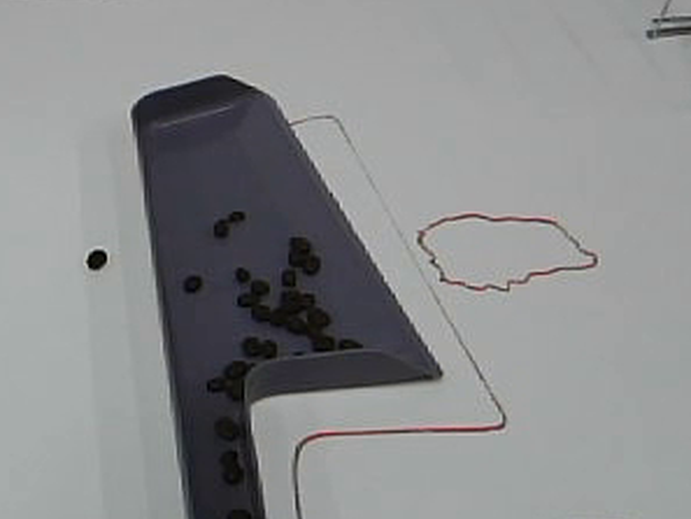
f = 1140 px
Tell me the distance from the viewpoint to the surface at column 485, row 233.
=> around 55.0 centimetres
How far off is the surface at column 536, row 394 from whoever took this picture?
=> around 48.1 centimetres
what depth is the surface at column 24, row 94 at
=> around 59.4 centimetres
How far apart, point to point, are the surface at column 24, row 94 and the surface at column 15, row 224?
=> around 10.2 centimetres
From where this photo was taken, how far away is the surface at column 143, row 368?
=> around 46.6 centimetres
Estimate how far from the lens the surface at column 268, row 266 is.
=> around 52.0 centimetres
